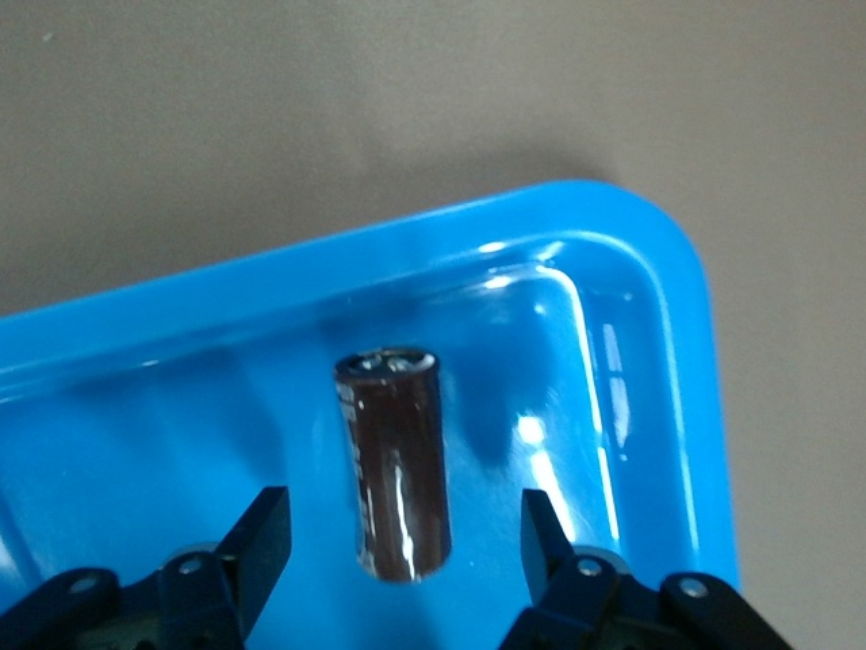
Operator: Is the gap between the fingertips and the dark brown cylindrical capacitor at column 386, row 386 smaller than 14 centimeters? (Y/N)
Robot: Y
